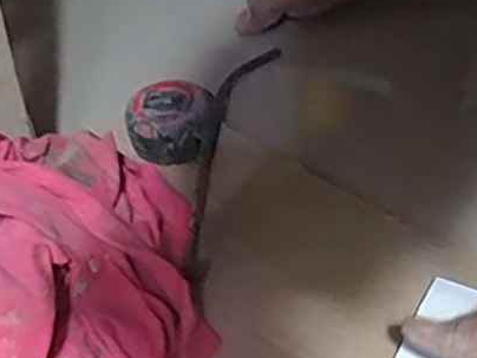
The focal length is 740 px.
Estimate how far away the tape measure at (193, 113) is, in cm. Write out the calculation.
Endpoints: (130, 99), (279, 56)
Real size ~ 11.5 cm
Apparent size = sqrt((279 - 130)**2 + (99 - 56)**2) = 155 px
Distance from the camera = focal length * real size / apparent size = 740 * 11.5 / 155 = 54.9 cm
